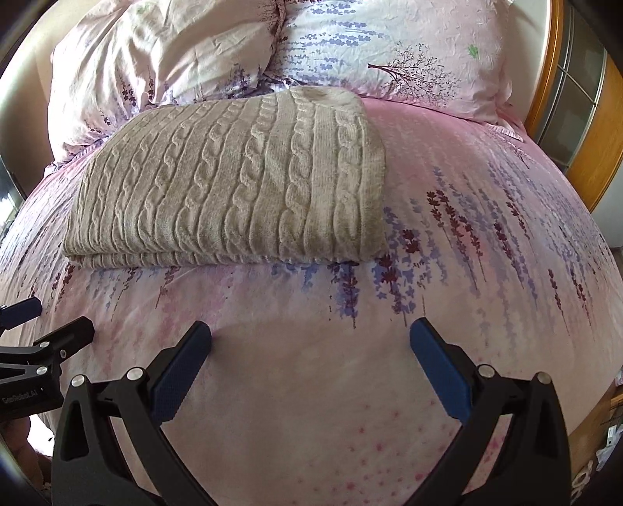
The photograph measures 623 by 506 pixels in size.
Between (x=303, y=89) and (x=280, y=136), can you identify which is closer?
(x=280, y=136)

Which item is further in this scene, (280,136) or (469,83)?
(469,83)

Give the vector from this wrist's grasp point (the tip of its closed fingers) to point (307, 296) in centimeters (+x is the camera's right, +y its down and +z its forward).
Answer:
(-0.3, -1.4, -0.8)

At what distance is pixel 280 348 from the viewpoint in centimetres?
10.5

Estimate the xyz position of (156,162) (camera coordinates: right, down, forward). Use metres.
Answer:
(-0.096, -0.056, 0.119)

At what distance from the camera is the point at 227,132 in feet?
0.429

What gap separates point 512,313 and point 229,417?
0.540 ft

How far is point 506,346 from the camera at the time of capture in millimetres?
94

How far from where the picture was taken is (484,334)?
0.101 meters

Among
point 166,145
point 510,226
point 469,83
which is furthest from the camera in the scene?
point 469,83

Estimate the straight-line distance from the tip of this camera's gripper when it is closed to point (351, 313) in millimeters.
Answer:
24

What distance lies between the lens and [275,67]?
0.893 feet

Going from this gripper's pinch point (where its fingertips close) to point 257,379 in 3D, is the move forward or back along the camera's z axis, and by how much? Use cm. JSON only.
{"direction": "back", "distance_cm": 3.3}

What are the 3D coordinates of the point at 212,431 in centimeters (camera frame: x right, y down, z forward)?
(-4.4, 8.0, 8.0)

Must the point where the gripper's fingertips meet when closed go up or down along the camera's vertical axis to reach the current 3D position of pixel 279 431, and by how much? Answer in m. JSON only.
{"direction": "down", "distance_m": 0.040}

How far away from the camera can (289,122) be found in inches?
5.35

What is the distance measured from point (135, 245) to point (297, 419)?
0.126 metres

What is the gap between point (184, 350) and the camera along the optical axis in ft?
0.261

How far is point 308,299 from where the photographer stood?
0.120 metres

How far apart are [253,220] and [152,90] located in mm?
346

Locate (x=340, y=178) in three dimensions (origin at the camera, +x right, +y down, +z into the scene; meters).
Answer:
(0.014, -0.037, 0.113)

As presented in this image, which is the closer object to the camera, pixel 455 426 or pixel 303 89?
pixel 455 426

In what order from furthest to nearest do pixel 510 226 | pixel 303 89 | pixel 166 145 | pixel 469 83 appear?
pixel 469 83 → pixel 303 89 → pixel 510 226 → pixel 166 145

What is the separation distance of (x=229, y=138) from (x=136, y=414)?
5.61 inches

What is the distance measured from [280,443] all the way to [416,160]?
22.9cm

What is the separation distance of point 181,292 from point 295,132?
0.373 ft

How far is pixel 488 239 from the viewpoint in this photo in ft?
0.456
